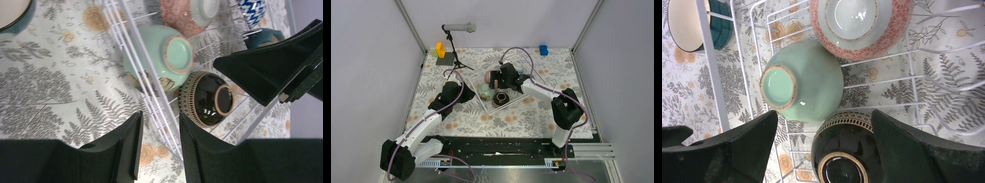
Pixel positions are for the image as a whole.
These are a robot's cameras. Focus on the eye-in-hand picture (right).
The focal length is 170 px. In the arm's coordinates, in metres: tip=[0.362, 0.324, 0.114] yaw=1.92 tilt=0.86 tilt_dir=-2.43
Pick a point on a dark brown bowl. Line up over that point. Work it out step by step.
Dark brown bowl: pixel (844, 152)
Spot straight below the gripper: (851, 99)
Offset right in the picture ≈ 0.014 m, ignoring height (the point only appears left of the landing spot because of the viewpoint)
Offset up in the picture ≈ -0.044 m
Picture right, in the arm's axes = (cos(yaw), sin(yaw)) = (cos(1.92), sin(1.92)) = (-0.342, 0.940)
Picture up, in the arm's axes = (-sin(yaw), cos(yaw)) = (-0.940, -0.342)
Move = offset right * picture right + offset up * picture up = 0.014 * (-0.342, 0.940) + (-0.044) * (-0.940, -0.342) = (0.037, 0.028) m
Target = tip + move = (0.362, 0.324) + (0.037, 0.028) = (0.399, 0.352) m
Length of the move = sqrt(0.037^2 + 0.028^2) = 0.046 m
Lined up to begin with (within 0.02 m)? 0.046 >= 0.02, so no
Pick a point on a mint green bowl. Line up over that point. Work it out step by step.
Mint green bowl: pixel (804, 82)
Spot straight below the gripper: (851, 99)
Offset right in the picture ≈ -0.030 m
Offset up in the picture ≈ 0.028 m
Picture right, in the arm's axes = (cos(yaw), sin(yaw)) = (cos(1.92), sin(1.92)) = (-0.342, 0.940)
Picture up, in the arm's axes = (-sin(yaw), cos(yaw)) = (-0.940, -0.342)
Move = offset right * picture right + offset up * picture up = -0.030 * (-0.342, 0.940) + 0.028 * (-0.940, -0.342) = (-0.016, -0.038) m
Target = tip + move = (0.362, 0.324) + (-0.016, -0.038) = (0.346, 0.286) m
Length of the move = sqrt((-0.016)^2 + (-0.038)^2) = 0.041 m
Lined up to begin with (within 0.02 m)? 0.041 >= 0.02, so no
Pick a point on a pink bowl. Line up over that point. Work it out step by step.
Pink bowl: pixel (862, 23)
Spot straight below the gripper: (851, 99)
Offset right in the picture ≈ 0.030 m
Offset up in the picture ≈ 0.082 m
Picture right, in the arm's axes = (cos(yaw), sin(yaw)) = (cos(1.92), sin(1.92)) = (-0.342, 0.940)
Picture up, in the arm's axes = (-sin(yaw), cos(yaw)) = (-0.940, -0.342)
Move = offset right * picture right + offset up * picture up = 0.030 * (-0.342, 0.940) + 0.082 * (-0.940, -0.342) = (-0.087, 0.000) m
Target = tip + move = (0.362, 0.324) + (-0.087, 0.000) = (0.275, 0.324) m
Length of the move = sqrt((-0.087)^2 + 0.000^2) = 0.087 m
Lined up to begin with (within 0.02 m)? 0.087 >= 0.02, so no
